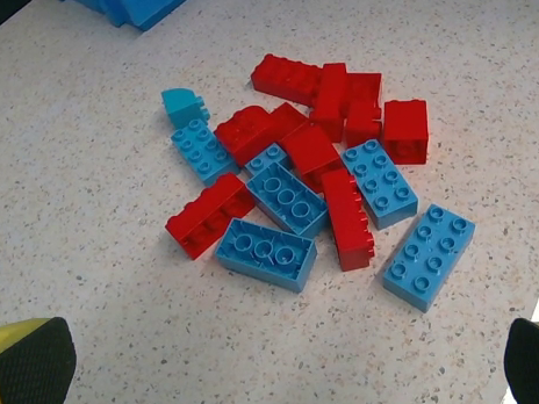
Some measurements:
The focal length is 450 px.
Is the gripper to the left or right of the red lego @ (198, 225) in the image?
Right.
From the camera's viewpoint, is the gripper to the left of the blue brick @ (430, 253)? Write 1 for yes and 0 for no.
1
